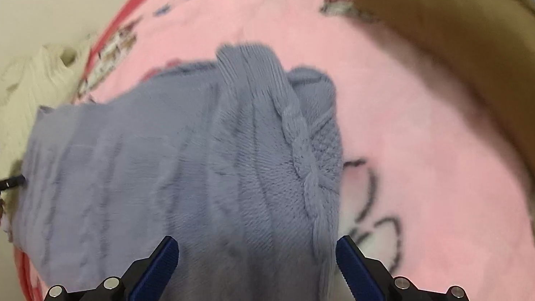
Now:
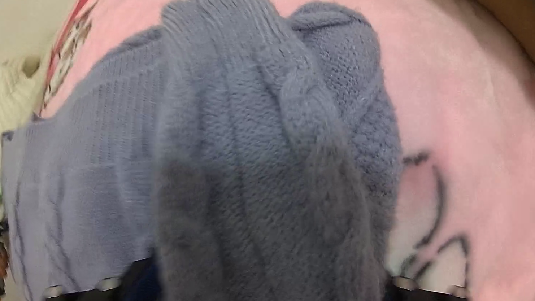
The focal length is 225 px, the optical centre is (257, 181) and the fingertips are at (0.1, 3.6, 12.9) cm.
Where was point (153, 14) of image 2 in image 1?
[195, 46]
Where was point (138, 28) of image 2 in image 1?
[183, 55]
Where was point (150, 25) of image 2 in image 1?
[196, 57]
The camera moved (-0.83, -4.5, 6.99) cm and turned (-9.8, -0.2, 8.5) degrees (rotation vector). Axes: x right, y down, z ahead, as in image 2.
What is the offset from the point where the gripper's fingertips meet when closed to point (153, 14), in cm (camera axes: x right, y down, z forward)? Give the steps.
In image 1: (195, 46)
Lens distortion: too large to triangulate
Estimated depth: about 18.4 cm
Right of the camera: about -12.0 cm
Down from the camera: about -19.3 cm
From the fingertips = (right, down, depth) - fingertips = (-12.0, -19.3, 18.4) - (0.1, 3.6, 12.9) = (-12.1, -22.9, 5.5) cm
Would closing now pinch that exact spot? no
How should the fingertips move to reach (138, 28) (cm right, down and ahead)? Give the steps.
In image 1: (183, 55)
Lens distortion: too large to triangulate
Estimated depth: about 19.0 cm
Right of the camera: about -14.0 cm
Down from the camera: about -18.0 cm
From the fingertips = (right, down, depth) - fingertips = (-14.0, -18.0, 19.0) - (0.1, 3.6, 12.9) = (-14.1, -21.6, 6.1) cm
Would closing now pinch that exact spot? no
